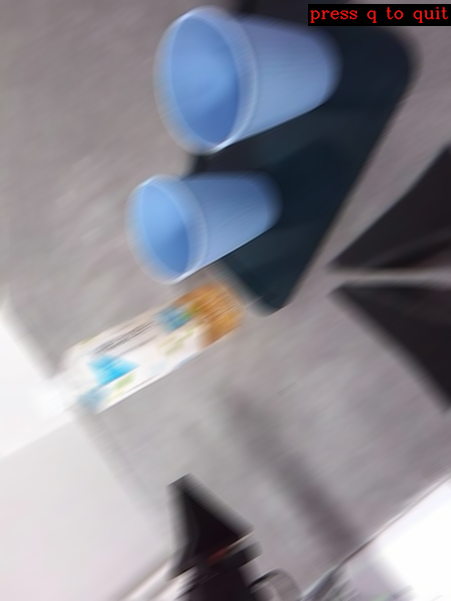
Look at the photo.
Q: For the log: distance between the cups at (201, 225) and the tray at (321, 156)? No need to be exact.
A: 4 inches.
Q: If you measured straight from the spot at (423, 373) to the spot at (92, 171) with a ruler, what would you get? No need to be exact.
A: 23 inches.
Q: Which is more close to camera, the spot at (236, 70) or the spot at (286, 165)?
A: The spot at (236, 70).
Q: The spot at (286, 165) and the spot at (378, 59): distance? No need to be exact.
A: 4 inches.
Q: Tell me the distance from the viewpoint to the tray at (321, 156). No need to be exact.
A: 15 inches.
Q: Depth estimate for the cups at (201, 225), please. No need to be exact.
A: 14 inches.
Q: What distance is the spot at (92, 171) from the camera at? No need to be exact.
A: 24 inches.
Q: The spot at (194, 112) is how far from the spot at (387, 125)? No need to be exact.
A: 5 inches.
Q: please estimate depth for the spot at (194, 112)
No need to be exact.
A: 13 inches.
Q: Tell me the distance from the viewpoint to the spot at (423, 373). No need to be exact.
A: 3 inches.
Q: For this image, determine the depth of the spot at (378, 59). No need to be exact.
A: 13 inches.
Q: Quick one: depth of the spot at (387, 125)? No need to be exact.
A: 13 inches.
